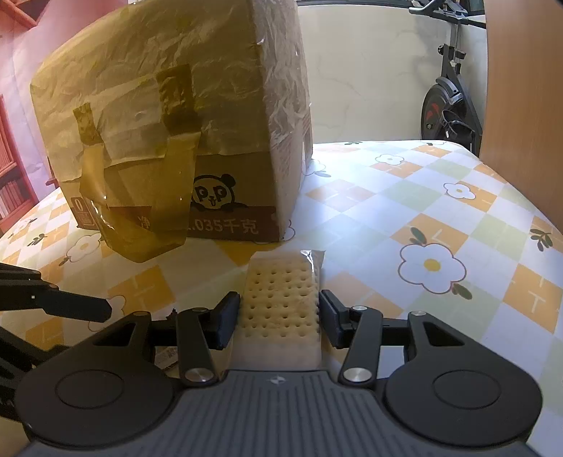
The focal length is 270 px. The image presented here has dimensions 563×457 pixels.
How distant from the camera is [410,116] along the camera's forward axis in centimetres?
140.3

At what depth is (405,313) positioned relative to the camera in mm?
149

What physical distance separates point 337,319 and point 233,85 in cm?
14.6

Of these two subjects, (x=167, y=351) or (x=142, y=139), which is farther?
(x=142, y=139)

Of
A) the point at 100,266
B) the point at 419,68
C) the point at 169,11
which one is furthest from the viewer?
the point at 419,68

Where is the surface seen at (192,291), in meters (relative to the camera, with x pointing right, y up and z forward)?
(-0.065, -0.046, 0.186)

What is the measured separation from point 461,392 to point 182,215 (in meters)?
0.195

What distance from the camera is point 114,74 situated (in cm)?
15.4

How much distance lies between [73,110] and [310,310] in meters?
0.264

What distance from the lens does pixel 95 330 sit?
160mm

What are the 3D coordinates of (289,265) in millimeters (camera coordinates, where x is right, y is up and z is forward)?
(5, -21, 153)

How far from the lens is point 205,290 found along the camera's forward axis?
186 mm

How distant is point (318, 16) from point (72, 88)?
149.9cm

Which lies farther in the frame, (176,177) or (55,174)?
(55,174)

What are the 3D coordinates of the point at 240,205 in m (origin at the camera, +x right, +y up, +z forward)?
(-0.032, 0.018, 0.206)

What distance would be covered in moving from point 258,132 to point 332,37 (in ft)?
4.871

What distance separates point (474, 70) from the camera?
38.46 inches

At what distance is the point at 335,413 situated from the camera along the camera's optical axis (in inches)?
1.69

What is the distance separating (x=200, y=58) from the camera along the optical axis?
0.142m

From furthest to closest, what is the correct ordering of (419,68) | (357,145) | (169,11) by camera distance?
1. (419,68)
2. (357,145)
3. (169,11)

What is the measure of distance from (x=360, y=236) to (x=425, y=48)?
1.587m

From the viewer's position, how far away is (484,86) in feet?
3.094

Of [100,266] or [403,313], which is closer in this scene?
[403,313]
